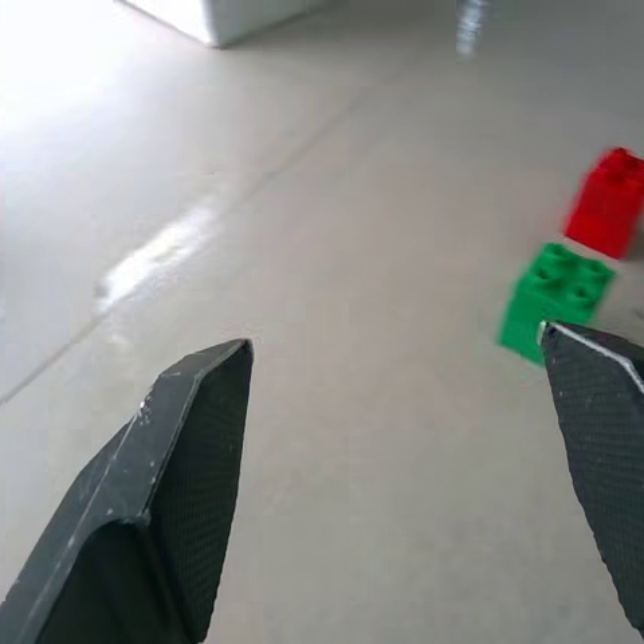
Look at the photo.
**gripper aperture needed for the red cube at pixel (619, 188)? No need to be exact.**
Approximately 0.03 m.

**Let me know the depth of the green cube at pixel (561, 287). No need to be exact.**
Approximately 0.20 m.

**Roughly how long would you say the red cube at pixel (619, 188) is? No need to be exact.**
Approximately 0.04 m.

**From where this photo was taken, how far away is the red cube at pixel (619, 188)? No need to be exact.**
Approximately 0.23 m.

